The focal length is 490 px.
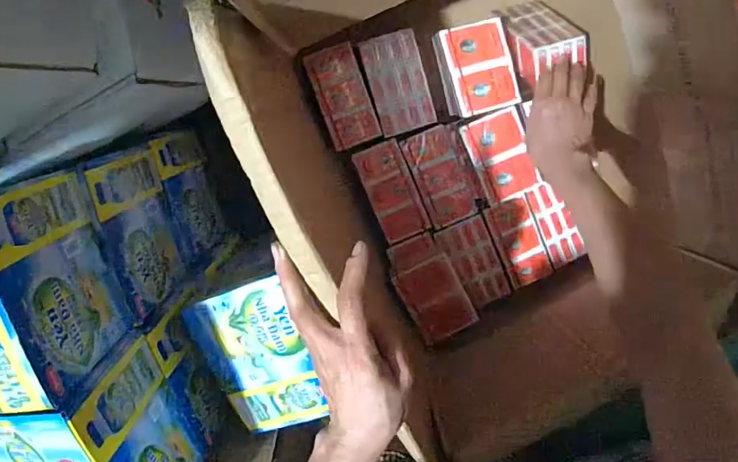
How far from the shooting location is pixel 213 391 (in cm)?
75.9

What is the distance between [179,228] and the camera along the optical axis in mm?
842

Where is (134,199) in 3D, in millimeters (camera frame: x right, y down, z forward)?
(-372, -47, 711)

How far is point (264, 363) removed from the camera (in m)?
0.722

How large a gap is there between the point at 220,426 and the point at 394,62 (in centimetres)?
62.5

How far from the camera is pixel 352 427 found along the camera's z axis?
32.7 cm

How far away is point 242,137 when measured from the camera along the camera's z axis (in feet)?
0.989

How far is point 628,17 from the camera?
43.1 centimetres

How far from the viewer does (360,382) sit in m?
0.322

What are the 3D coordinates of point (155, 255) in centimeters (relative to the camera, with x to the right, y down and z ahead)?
(-34.2, 4.0, 73.0)

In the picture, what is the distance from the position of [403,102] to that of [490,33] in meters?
0.144

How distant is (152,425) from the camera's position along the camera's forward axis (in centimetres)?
58.7

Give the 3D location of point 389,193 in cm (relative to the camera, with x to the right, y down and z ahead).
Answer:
(2.7, -5.0, 64.9)

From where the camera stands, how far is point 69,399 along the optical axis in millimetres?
459
